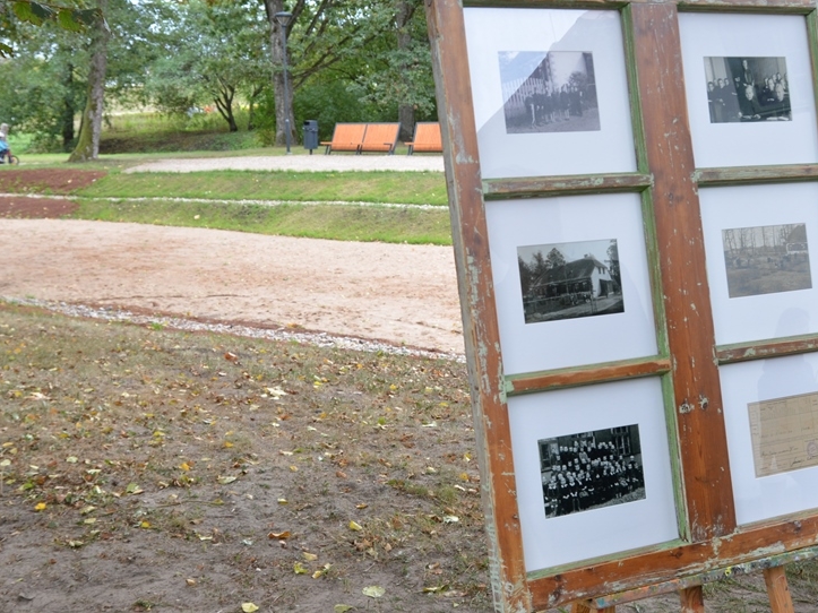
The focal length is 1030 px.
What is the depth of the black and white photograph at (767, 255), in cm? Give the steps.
Opposite edges: (725, 263), (808, 254)
Actual size: about 20.6 cm
Size in the image = sqrt((808 - 725)^2 + (263 - 254)^2) = 83 px
Distance = focal length * actual size / size in the image = 1030 * 20.6 / 83 = 255.6 cm
